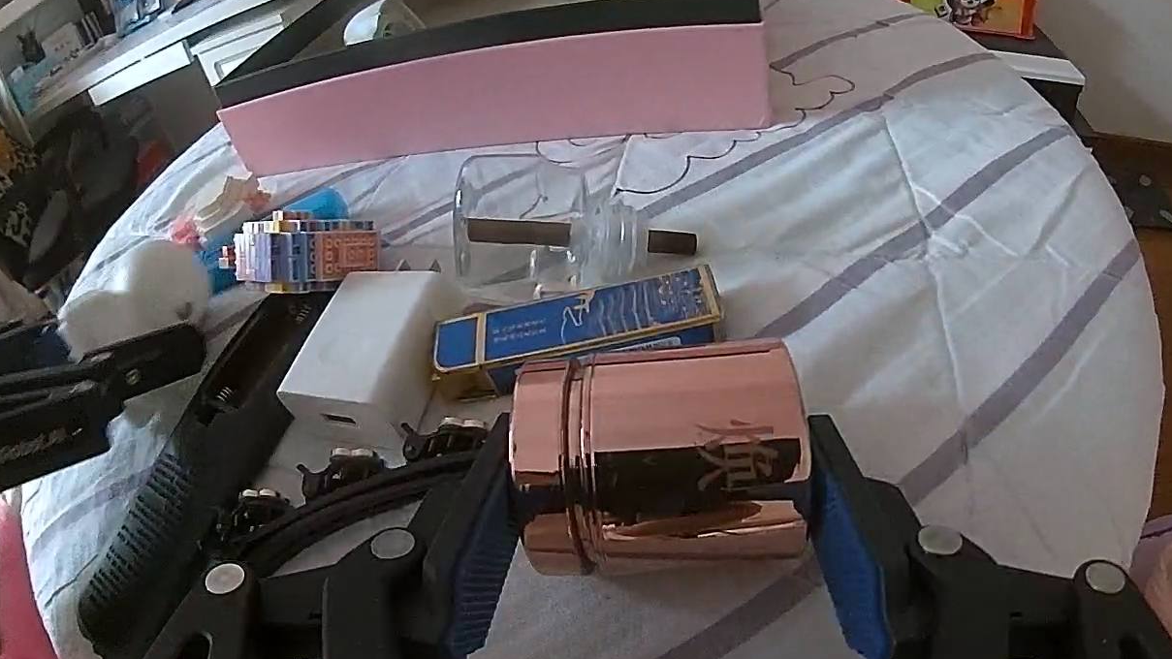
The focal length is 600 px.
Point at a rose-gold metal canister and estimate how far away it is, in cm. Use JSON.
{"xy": [643, 456], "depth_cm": 9.1}
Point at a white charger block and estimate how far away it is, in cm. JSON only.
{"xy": [358, 378], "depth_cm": 13.9}
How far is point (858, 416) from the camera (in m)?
0.136
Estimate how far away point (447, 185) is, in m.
0.235
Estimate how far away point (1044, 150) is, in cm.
20.5
